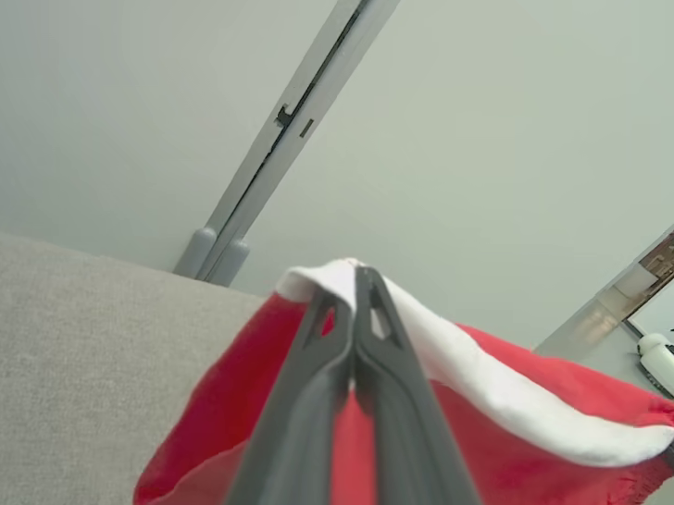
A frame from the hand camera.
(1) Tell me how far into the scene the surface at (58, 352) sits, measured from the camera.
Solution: Roughly 316 mm.
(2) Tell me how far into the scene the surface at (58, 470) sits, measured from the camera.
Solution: Roughly 257 mm.
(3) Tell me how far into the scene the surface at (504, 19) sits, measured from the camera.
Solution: Roughly 736 mm.
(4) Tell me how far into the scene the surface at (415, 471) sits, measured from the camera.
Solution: Roughly 61 mm.
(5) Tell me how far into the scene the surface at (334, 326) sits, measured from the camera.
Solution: Roughly 87 mm.
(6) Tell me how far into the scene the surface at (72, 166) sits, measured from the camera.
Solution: Roughly 680 mm.
